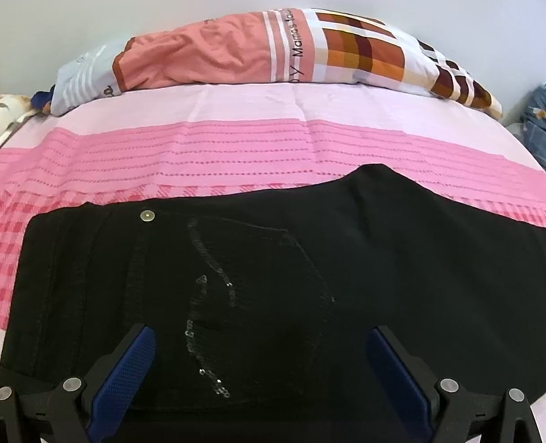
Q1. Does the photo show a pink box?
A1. no

